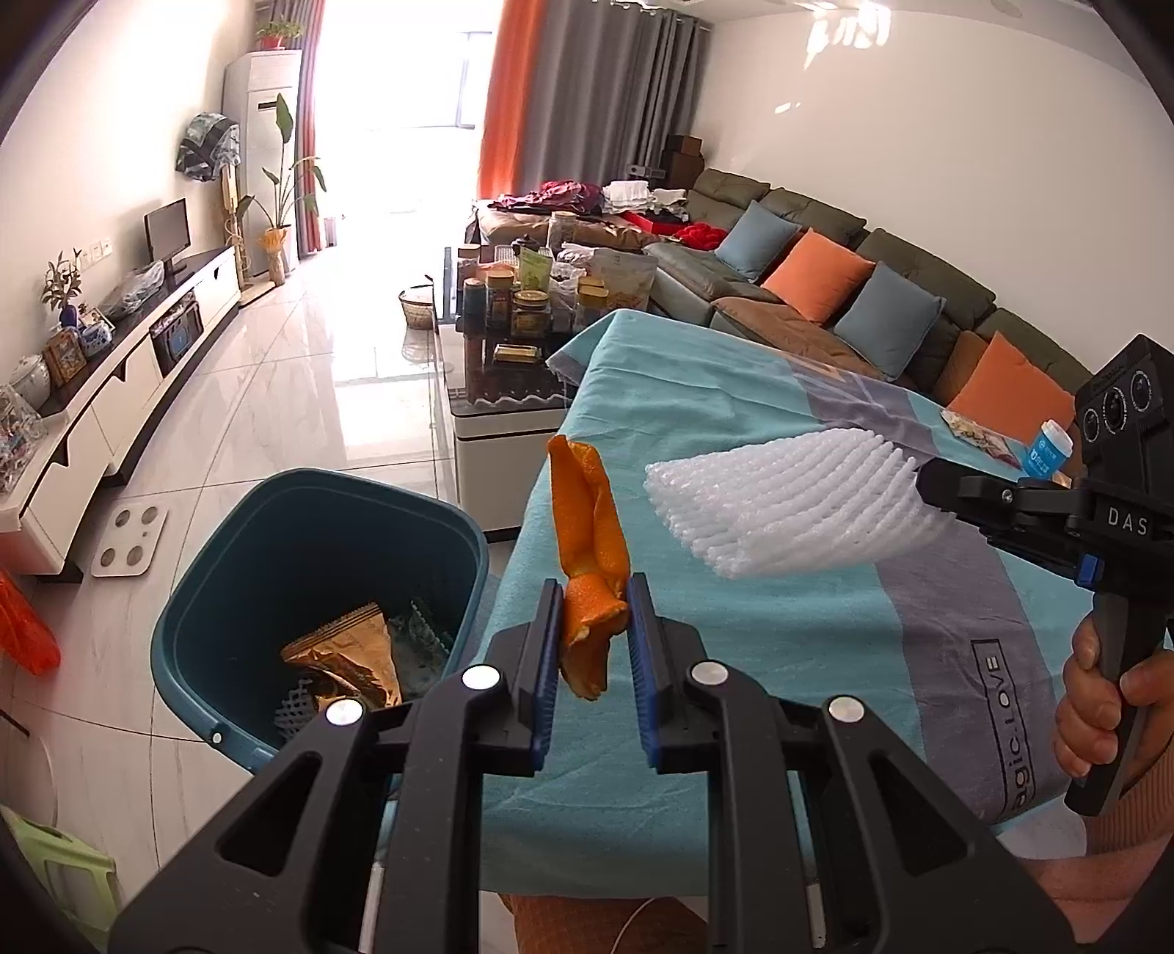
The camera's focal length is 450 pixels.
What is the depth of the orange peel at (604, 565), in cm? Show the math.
Physical size ≈ 1.9 cm
Endpoints: (562, 568), (630, 564)
Apparent size = √((630 − 562)² + (568 − 564)²) = 68 px
Distance from the camera = focal length × physical size ÷ apparent size = 450 × 1.9 ÷ 68 = 12.6 cm
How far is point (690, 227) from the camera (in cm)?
226.1
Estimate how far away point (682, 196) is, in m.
2.560
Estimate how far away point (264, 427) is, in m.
1.256
